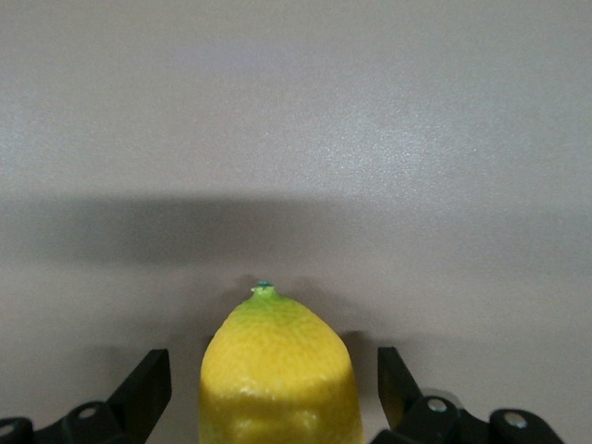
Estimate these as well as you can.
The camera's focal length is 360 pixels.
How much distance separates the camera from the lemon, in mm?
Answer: 119 millimetres
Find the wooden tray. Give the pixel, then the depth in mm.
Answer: No wooden tray in this image
